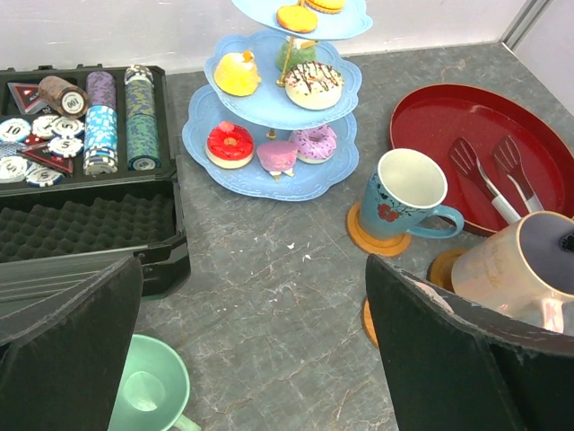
What's the front-to-back distance from the mint green mug seen at (149, 391) to the pale-blue three-tier stand seen at (265, 184), relative to the camera, in cm? Reply in plain English. The depth of the pale-blue three-tier stand seen at (265, 184) minus the depth of the mint green mug seen at (149, 391) comes out to 15.3 cm.
the depth at the point at (382, 324), in cm? Reply in plain English. The camera depth at the point at (382, 324) is 13.1 cm.
which one closer to camera, the open black case seen at (32, 229) or the brown coaster seen at (373, 242)? Reply in plain English. In the depth comparison of the open black case seen at (32, 229) and the brown coaster seen at (373, 242), the closer one is the open black case.
Distance from the mint green mug seen at (149, 391) to the tabletop seen at (275, 269), in cm? Reply in plain English. Going straight from the tabletop seen at (275, 269) to the mint green mug seen at (149, 391) covers 19.4 cm.
So how far is the pale-blue three-tier stand seen at (265, 184) from the pastries seen at (230, 144), in cm? Reply in plain English. The pastries seen at (230, 144) lie at a distance from the pale-blue three-tier stand seen at (265, 184) of about 7.6 cm.
how far away is the red tray seen at (445, 117) from the brown coaster seen at (373, 242)
(in cm) Reply in plain English. The straight-line distance between the brown coaster seen at (373, 242) and the red tray seen at (445, 117) is 30.4 cm.
Could you tell me how far apart the open black case seen at (32, 229) and the point at (382, 324) really are, in cm? Reply in plain English. The open black case seen at (32, 229) and the point at (382, 324) are 39.6 cm apart.
